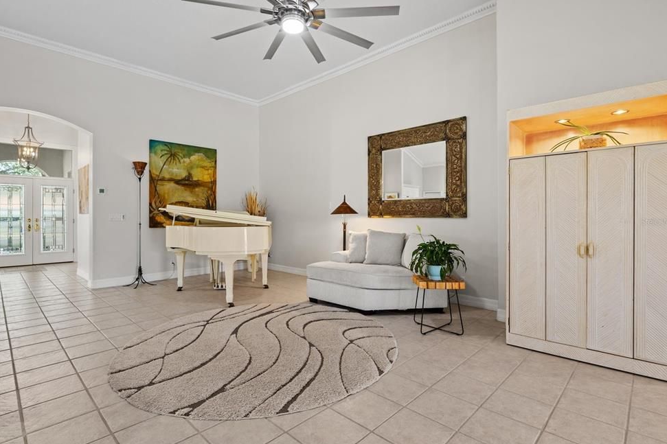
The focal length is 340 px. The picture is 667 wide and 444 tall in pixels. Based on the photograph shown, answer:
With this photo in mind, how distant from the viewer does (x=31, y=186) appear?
25.7 ft

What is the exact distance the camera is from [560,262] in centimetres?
277

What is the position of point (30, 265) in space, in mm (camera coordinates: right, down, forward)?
(-6900, 1000, 7678)

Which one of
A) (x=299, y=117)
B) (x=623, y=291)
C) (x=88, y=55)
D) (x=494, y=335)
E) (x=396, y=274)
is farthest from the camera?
(x=299, y=117)

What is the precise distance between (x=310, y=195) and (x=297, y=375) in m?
4.28

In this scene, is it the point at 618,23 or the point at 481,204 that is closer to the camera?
the point at 618,23

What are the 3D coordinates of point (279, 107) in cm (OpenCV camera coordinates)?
(-109, -233, 693)

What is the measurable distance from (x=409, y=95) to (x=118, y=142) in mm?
4629

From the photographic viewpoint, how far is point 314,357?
2.62 metres

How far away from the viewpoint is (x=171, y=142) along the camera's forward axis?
19.8 feet

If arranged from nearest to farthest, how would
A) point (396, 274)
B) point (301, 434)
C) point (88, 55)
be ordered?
point (301, 434), point (396, 274), point (88, 55)

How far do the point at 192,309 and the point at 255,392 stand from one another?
7.33ft

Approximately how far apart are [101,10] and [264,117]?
351 centimetres

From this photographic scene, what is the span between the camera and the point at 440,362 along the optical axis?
2620 millimetres

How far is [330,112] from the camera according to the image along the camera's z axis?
6001 mm

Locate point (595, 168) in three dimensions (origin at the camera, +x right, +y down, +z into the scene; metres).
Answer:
(1.98, -0.40, 2.61)

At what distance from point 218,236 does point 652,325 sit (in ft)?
12.8

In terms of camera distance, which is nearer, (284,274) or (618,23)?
(618,23)

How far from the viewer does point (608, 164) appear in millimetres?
2559

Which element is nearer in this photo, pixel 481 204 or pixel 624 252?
pixel 624 252

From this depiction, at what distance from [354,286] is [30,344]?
3.08 m

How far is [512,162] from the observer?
2999 mm

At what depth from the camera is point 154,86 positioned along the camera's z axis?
5.85 metres
